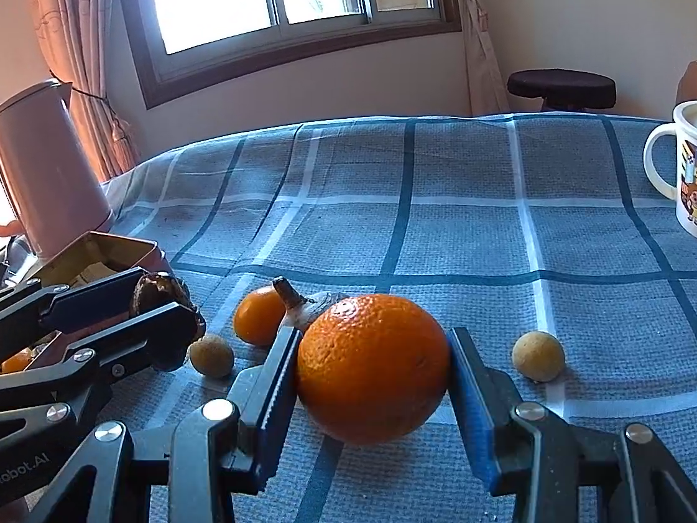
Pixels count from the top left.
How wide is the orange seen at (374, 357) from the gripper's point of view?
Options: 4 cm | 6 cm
4 cm
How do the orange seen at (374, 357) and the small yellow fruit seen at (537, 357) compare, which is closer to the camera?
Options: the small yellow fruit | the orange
the orange
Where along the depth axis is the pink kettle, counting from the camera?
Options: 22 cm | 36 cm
36 cm
